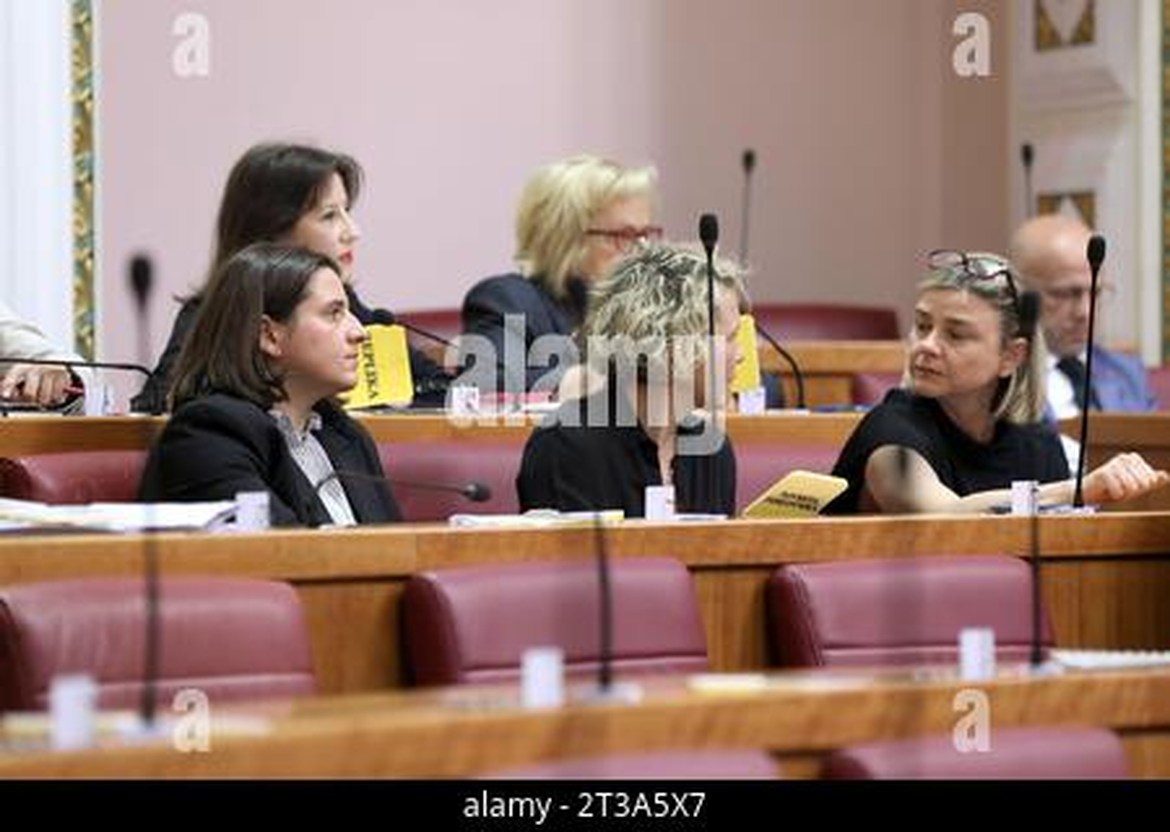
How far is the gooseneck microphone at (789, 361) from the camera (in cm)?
1278.0
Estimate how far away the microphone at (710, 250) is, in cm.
901.6
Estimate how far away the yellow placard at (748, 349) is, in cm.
1172.5
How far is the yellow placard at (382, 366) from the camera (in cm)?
1065.8
